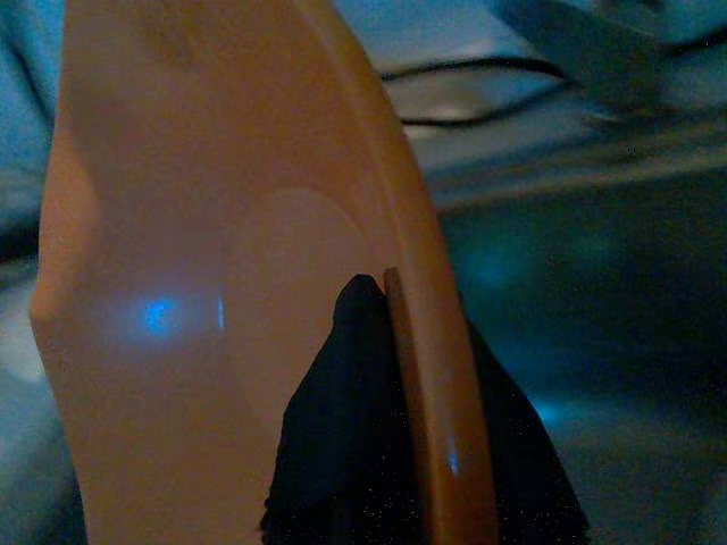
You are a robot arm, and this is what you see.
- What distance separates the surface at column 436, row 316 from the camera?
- about 2.4 inches
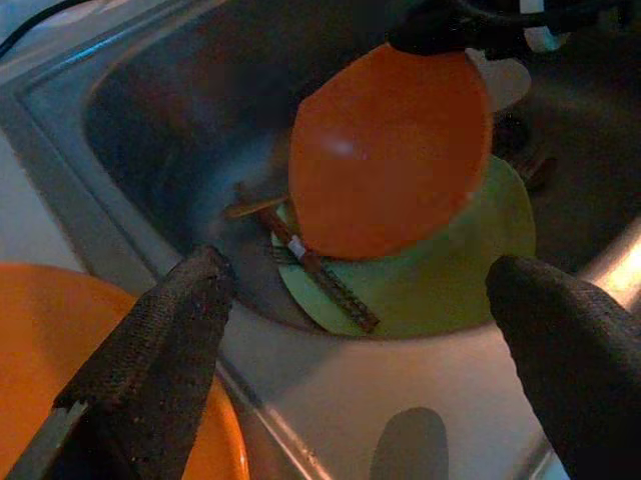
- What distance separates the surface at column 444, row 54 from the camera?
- about 11.3 inches
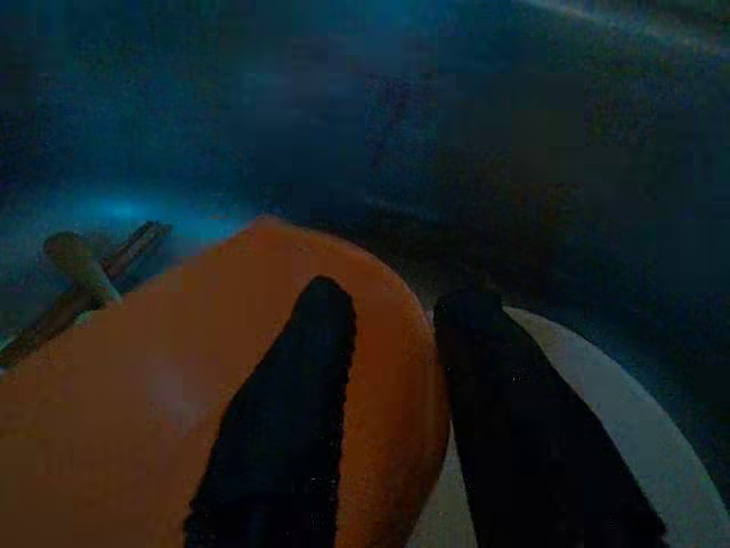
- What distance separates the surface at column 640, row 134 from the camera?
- about 8.3 inches
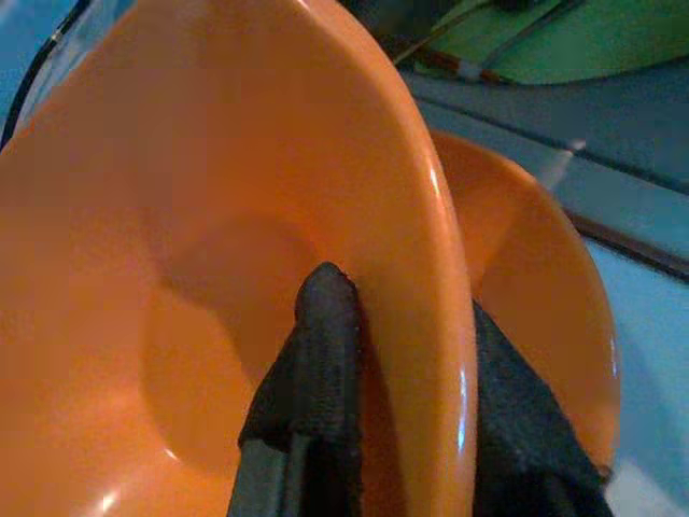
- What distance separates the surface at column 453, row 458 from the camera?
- about 2.3 inches
